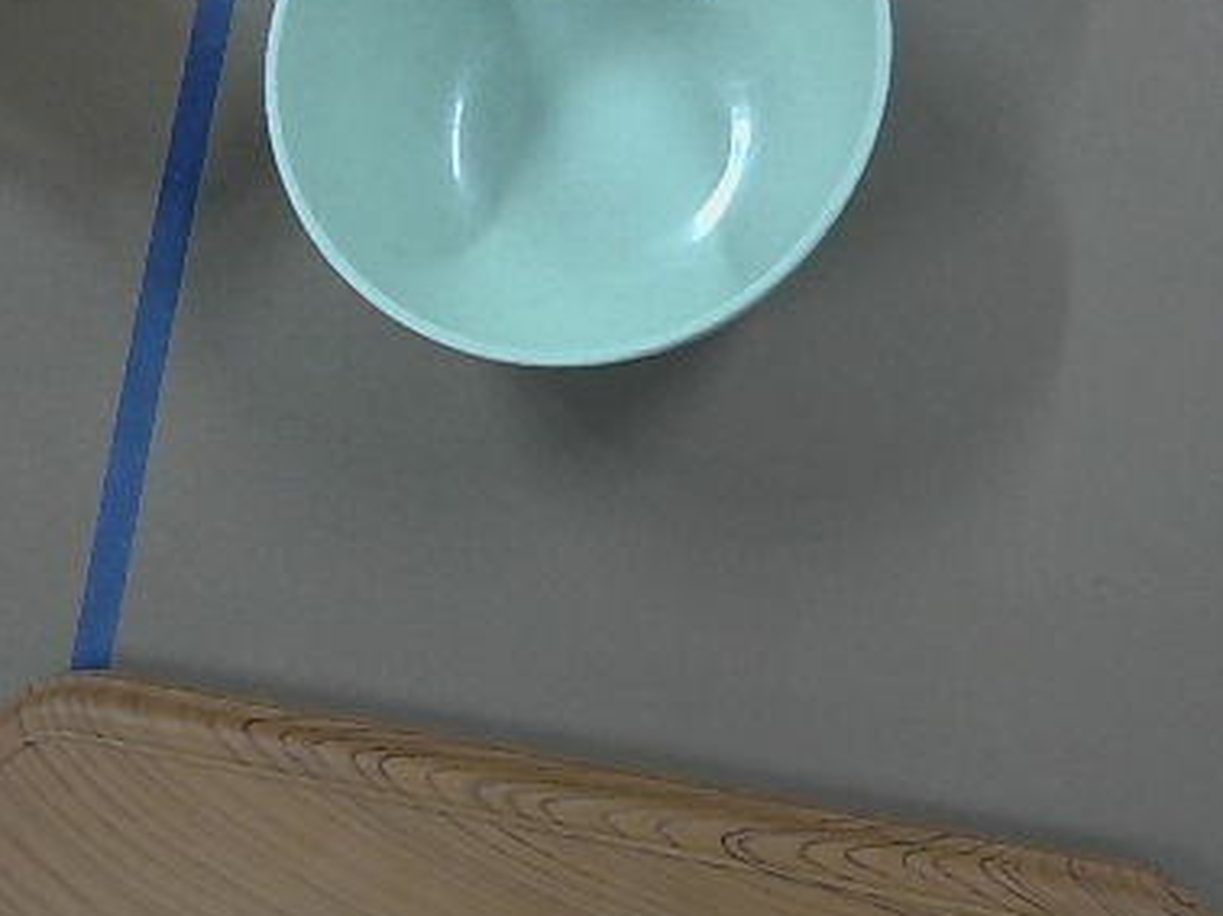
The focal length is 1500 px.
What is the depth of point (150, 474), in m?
0.374
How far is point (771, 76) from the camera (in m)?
0.357
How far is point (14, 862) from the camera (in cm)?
35.0
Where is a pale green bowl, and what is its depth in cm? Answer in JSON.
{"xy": [580, 50], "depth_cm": 37.1}
